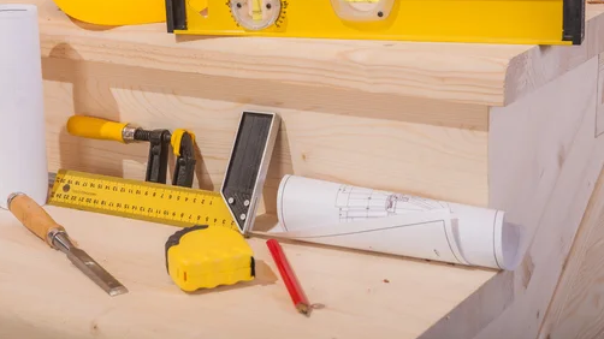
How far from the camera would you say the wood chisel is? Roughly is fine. Estimated at 1.3 m.
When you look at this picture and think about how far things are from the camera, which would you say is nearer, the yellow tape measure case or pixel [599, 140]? The nearer one is the yellow tape measure case.
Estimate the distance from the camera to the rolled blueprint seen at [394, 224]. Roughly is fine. 1.3 m or so.
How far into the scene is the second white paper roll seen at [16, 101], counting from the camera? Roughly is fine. 1.4 m from the camera.
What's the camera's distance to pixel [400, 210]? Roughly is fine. Looks like 1.3 m.
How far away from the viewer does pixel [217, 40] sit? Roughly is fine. It's 1.4 m away.
